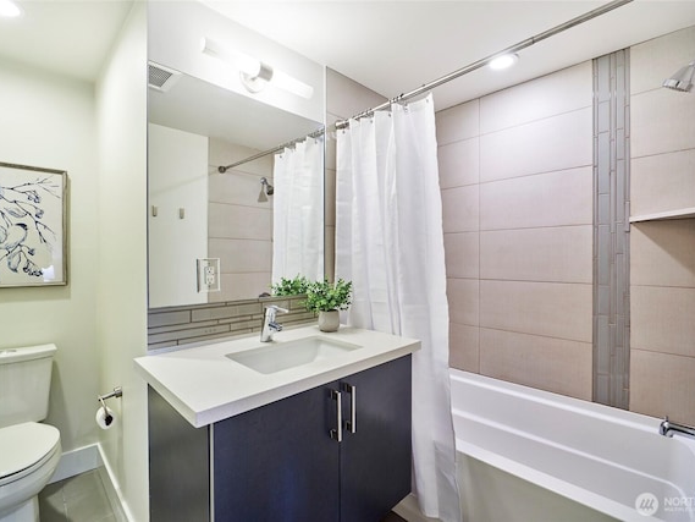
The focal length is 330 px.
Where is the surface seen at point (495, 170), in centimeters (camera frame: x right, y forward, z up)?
(97, 211, 59)

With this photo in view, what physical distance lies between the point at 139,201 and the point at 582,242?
2.15 meters

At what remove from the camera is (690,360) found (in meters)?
1.47

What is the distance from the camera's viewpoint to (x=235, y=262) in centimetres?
154

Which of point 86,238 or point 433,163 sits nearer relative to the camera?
point 433,163

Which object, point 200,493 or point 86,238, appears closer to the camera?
point 200,493

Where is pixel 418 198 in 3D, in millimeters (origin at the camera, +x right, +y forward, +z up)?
(340, 1555, 296)

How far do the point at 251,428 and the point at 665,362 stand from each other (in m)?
1.90

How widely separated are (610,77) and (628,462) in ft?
6.30

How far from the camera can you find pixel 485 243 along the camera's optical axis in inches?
85.4

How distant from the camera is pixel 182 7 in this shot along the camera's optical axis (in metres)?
1.32

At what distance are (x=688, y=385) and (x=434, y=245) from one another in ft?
4.42

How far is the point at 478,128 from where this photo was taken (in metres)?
2.20

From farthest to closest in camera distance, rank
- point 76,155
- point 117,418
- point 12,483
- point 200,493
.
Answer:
point 76,155
point 117,418
point 12,483
point 200,493

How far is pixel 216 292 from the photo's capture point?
145 centimetres

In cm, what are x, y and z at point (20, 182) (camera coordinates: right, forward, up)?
(-170, 177, 41)

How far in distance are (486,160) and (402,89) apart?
2.38 ft

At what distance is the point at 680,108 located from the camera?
57.8 inches

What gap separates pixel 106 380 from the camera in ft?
5.83

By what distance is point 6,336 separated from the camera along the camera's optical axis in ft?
5.72

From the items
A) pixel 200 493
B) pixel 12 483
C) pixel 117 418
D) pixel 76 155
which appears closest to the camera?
pixel 200 493

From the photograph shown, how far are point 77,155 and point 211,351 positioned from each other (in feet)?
4.99

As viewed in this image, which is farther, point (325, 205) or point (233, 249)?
point (325, 205)
